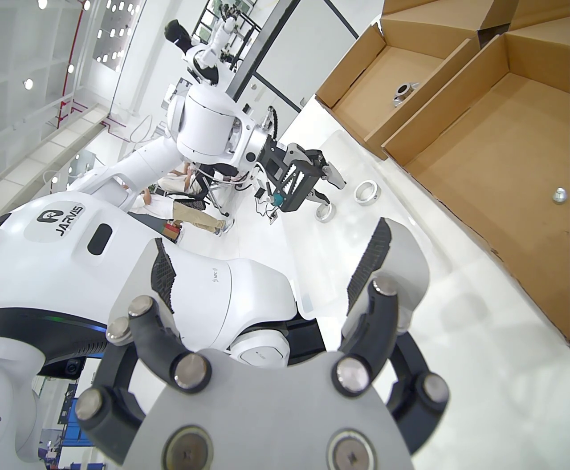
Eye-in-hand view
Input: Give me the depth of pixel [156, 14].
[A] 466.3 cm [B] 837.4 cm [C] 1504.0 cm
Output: [A]
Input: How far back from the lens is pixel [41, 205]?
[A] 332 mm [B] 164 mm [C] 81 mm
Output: [A]
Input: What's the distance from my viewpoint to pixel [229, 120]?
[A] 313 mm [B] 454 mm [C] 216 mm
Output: [A]
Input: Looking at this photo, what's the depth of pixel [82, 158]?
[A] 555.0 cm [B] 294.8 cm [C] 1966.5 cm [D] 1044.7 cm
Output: [A]
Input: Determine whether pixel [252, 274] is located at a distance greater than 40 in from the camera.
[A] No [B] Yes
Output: [A]
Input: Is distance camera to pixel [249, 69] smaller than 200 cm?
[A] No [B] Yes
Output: [B]
